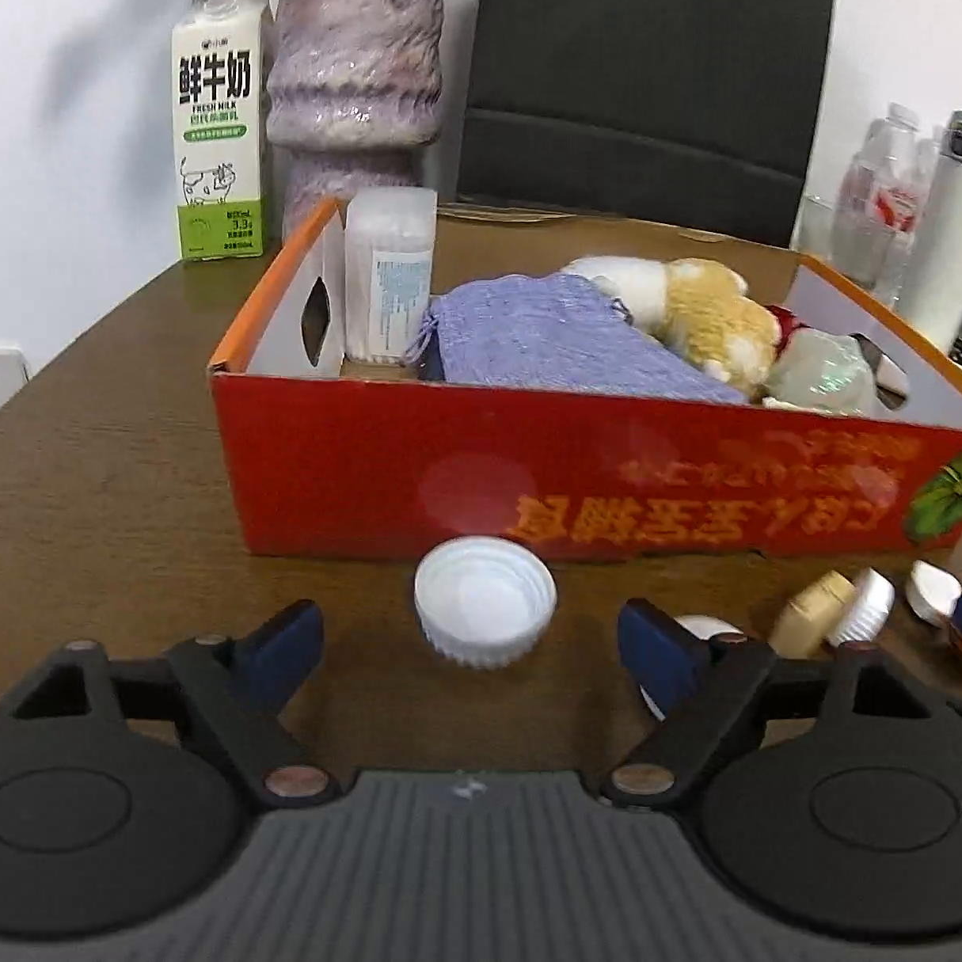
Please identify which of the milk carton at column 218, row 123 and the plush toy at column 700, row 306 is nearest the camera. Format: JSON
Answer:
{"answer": "plush toy"}
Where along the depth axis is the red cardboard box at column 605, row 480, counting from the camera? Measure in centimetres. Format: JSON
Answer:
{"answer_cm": 17.7}
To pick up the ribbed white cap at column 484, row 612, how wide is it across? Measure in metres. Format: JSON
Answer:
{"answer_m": 0.042}
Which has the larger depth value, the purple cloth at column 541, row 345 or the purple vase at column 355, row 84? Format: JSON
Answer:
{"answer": "purple vase"}
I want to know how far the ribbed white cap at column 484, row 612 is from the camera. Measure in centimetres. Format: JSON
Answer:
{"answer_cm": 16.4}
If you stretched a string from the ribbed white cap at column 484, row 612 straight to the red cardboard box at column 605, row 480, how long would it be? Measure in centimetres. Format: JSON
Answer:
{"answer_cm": 5.4}
